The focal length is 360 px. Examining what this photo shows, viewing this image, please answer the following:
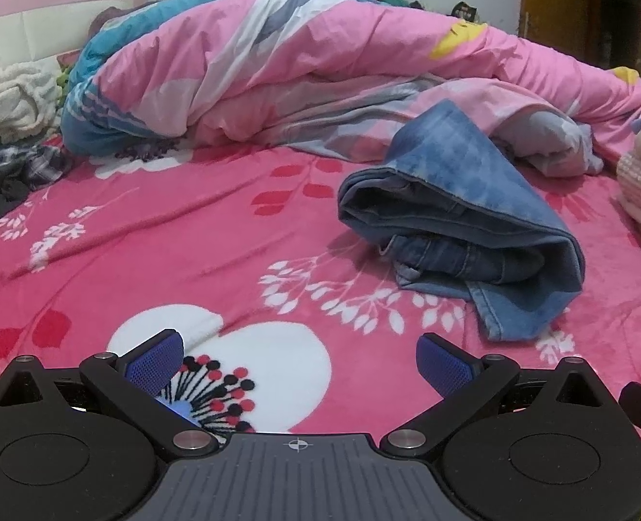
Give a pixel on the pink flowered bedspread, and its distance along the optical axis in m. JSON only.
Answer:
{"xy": [182, 240], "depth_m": 0.384}

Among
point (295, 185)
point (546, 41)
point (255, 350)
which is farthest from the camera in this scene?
point (546, 41)

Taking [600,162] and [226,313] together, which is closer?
[226,313]

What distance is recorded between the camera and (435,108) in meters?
0.36

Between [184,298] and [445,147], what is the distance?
0.911 feet

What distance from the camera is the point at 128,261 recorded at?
34.7cm

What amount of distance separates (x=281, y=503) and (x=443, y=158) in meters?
0.31

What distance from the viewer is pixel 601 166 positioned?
2.044ft

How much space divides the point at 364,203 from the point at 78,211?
1.287ft

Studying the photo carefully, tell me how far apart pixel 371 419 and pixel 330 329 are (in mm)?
87

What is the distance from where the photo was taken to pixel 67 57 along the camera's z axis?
2.871ft

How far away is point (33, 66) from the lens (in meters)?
0.57

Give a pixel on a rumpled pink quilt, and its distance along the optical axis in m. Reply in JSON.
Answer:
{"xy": [298, 71], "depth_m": 0.527}

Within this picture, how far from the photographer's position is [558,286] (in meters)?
0.28

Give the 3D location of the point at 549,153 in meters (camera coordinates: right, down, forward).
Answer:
(0.405, -0.183, 0.528)

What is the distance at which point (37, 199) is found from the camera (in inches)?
18.37

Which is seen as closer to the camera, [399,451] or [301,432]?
[399,451]

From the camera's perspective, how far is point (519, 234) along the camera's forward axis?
0.28 m

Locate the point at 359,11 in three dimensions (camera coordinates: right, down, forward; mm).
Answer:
(71, -412, 500)
